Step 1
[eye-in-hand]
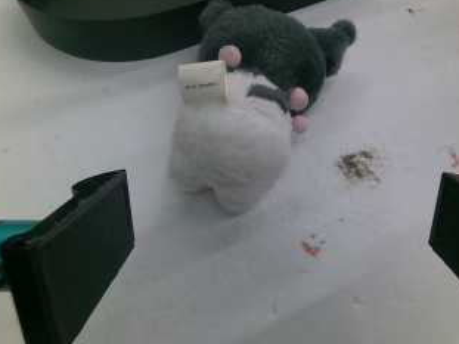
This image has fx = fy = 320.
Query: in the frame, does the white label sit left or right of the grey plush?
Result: left
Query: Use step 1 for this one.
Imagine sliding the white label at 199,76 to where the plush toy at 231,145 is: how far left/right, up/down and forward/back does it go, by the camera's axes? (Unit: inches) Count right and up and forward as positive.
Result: 0.4, -1.0, 0.0
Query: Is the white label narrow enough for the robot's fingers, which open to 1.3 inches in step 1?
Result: Yep.
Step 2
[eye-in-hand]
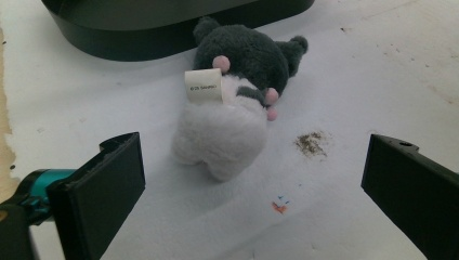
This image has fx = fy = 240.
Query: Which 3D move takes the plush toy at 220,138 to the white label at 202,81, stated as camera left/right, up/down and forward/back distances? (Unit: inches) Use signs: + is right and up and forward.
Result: -0.3, 1.1, 0.0
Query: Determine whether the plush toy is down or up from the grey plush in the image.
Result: down
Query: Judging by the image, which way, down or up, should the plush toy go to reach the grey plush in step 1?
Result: up
